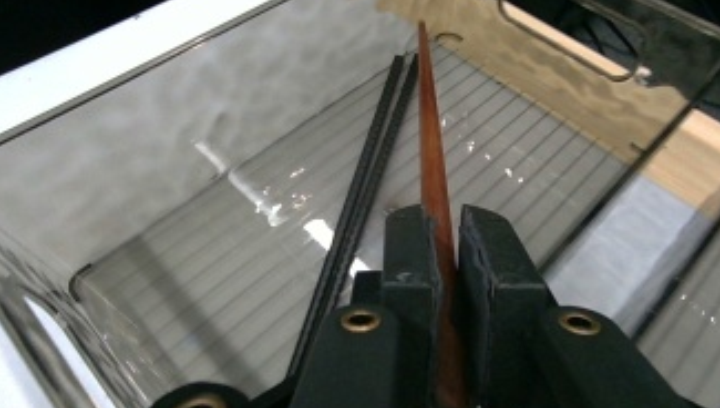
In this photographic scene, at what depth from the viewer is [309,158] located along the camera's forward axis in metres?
0.250

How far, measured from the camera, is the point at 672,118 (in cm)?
22.5

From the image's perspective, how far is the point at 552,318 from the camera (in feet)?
0.218

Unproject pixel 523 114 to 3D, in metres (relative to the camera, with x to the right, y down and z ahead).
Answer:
(0.093, -0.051, 0.266)

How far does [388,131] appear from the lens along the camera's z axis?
258 millimetres

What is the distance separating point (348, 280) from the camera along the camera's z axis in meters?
0.211

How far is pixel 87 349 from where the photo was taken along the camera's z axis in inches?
6.71

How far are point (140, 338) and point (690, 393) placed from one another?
0.728 ft

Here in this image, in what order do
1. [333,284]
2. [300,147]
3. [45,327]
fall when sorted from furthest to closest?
1. [300,147]
2. [333,284]
3. [45,327]

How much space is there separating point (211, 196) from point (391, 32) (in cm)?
13.4

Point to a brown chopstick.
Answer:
(433,143)

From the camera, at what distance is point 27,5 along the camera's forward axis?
1.095 ft

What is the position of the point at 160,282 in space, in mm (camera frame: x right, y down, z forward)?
(-86, 34, 215)

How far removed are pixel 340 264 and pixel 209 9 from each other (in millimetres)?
209

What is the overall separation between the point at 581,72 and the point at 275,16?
0.161 metres

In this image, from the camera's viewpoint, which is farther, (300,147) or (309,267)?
(300,147)

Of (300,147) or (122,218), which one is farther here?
(300,147)

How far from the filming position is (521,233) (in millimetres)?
224
